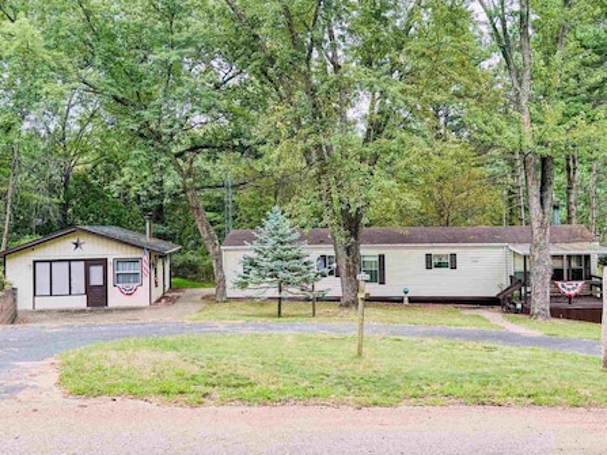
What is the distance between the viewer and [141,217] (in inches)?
1408

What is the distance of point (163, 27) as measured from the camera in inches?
798

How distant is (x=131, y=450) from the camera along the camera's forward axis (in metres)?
5.79

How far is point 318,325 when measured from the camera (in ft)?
50.0

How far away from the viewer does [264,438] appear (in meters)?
6.16

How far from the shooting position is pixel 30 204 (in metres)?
31.6

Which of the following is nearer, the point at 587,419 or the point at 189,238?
the point at 587,419

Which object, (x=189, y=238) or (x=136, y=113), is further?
(x=189, y=238)

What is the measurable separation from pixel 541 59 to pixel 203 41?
1079 centimetres

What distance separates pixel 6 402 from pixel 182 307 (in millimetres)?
14885

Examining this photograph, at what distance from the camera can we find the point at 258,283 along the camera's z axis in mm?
19089

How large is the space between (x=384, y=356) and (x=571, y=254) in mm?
15371

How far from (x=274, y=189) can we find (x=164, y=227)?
6.72 m

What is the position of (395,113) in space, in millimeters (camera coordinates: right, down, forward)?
(2964, -3661, 19937)

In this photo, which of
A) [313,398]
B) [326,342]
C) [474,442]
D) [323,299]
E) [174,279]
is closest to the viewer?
[474,442]

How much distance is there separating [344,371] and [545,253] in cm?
1254

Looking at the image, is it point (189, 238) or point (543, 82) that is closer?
point (543, 82)

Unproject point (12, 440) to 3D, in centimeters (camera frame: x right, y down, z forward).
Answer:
(-265, 195, 596)

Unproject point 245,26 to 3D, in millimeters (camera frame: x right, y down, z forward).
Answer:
(-1882, -6510, 20322)

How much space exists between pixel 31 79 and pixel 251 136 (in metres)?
7.20

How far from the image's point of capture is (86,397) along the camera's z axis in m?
7.53

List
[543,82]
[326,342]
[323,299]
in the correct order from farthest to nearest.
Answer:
[323,299] → [543,82] → [326,342]

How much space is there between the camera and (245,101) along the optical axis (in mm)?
22168
